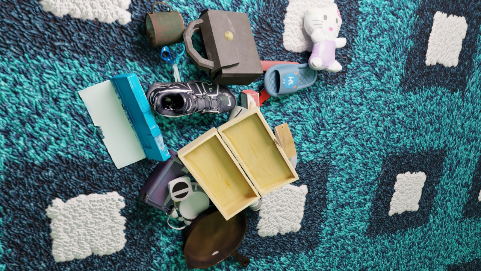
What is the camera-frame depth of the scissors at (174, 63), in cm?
93.0
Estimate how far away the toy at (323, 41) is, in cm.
108.1
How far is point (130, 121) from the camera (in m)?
0.885
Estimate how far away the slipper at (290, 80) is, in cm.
107.6
